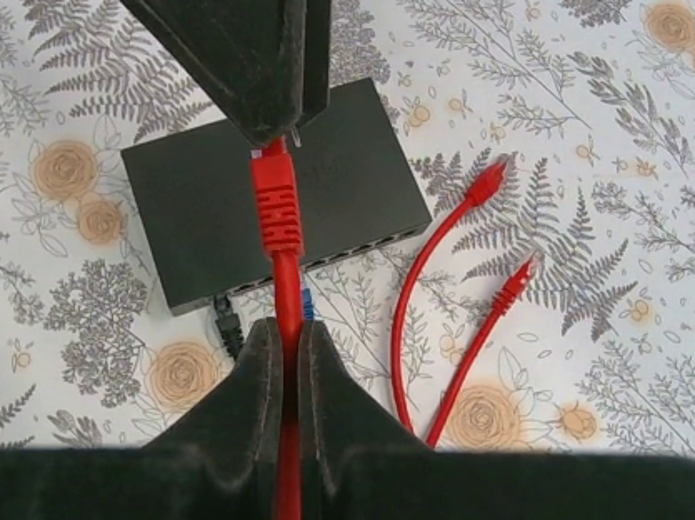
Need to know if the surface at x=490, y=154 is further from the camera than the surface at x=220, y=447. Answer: yes
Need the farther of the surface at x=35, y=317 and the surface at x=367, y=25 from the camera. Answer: surface at x=367, y=25
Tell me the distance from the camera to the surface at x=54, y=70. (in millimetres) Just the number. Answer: 406
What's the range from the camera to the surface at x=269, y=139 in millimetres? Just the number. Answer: 137
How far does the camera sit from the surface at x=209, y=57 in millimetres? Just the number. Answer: 130
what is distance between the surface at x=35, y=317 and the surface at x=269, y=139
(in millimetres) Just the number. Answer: 285
